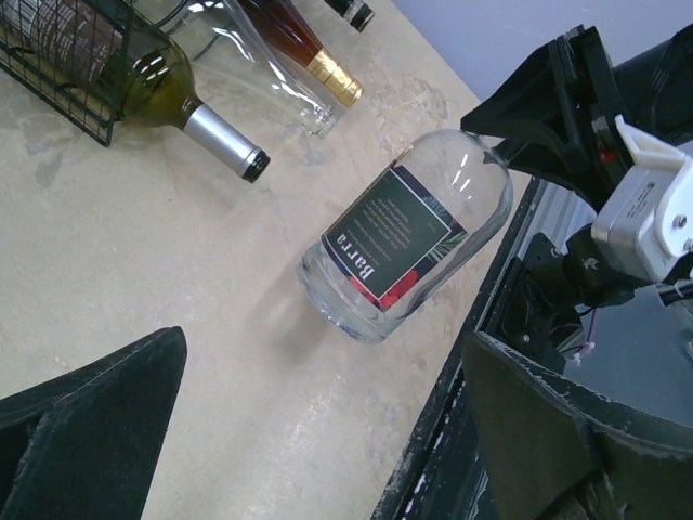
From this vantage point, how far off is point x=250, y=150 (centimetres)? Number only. 37.7
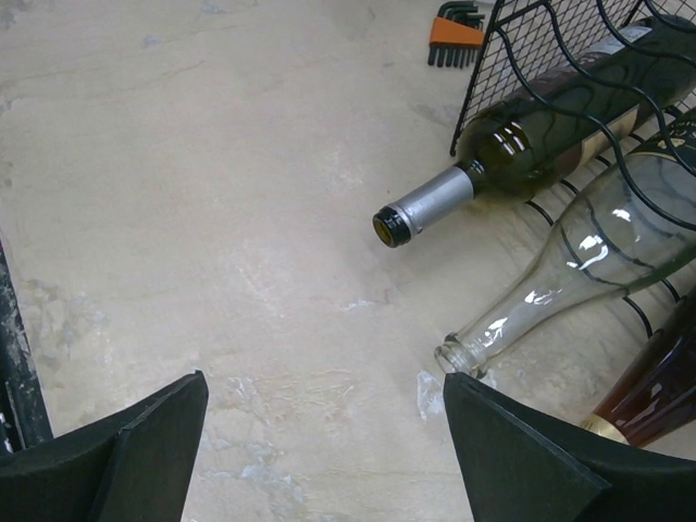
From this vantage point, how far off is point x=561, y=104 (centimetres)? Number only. 33.0
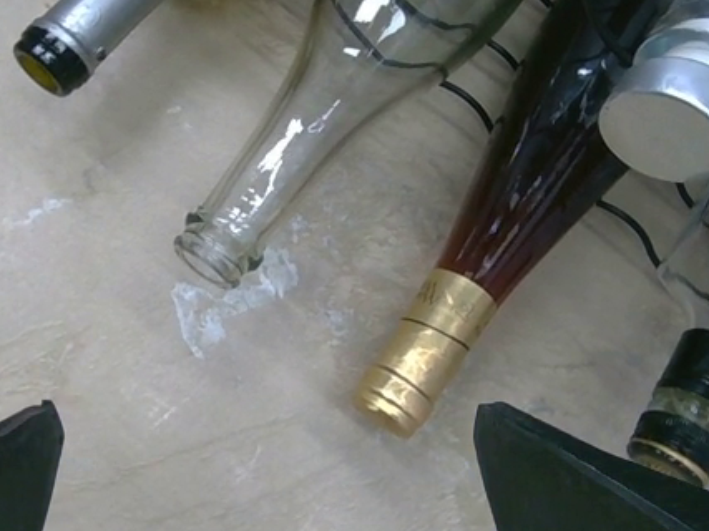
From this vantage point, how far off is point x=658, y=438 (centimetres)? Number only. 27.8
